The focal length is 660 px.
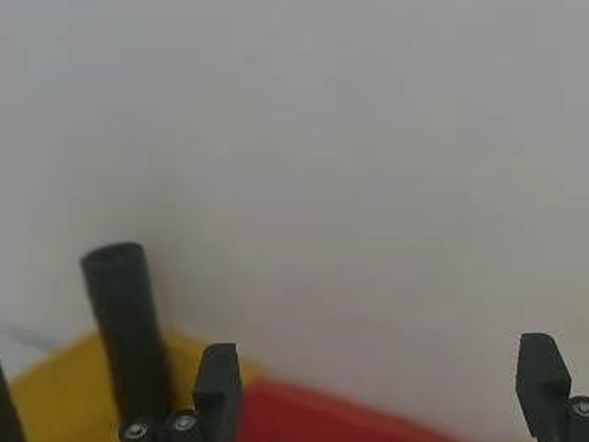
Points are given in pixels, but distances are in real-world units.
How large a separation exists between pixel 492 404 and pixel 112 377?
0.958 feet

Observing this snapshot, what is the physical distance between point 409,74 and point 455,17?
0.132 ft

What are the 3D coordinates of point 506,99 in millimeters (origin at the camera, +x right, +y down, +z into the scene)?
(105, -60, 320)

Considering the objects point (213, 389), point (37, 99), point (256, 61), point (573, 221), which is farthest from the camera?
point (37, 99)

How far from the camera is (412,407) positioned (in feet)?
1.45

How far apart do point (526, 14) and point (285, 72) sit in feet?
0.49

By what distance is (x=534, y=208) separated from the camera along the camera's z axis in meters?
0.33

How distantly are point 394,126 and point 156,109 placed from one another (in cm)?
19.4

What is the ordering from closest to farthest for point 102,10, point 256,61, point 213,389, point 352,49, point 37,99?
point 213,389
point 352,49
point 256,61
point 102,10
point 37,99

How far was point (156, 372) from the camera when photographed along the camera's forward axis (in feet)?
1.72

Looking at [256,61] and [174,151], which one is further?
[174,151]

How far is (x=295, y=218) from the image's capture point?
0.44m

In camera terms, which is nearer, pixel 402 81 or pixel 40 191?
pixel 402 81

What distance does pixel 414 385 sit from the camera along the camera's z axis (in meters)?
0.43

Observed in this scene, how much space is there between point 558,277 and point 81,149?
0.39 metres

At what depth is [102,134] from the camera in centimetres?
52.8

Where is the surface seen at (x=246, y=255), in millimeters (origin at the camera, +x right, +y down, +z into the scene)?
(-34, 25, 482)

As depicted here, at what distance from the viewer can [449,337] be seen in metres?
0.40

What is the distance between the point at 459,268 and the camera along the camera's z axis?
0.38m

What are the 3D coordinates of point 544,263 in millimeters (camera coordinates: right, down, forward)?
(134, 23, 341)

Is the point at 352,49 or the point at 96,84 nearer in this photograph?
the point at 352,49

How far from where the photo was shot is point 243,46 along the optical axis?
411 mm

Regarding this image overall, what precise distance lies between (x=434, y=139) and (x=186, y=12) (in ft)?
0.61
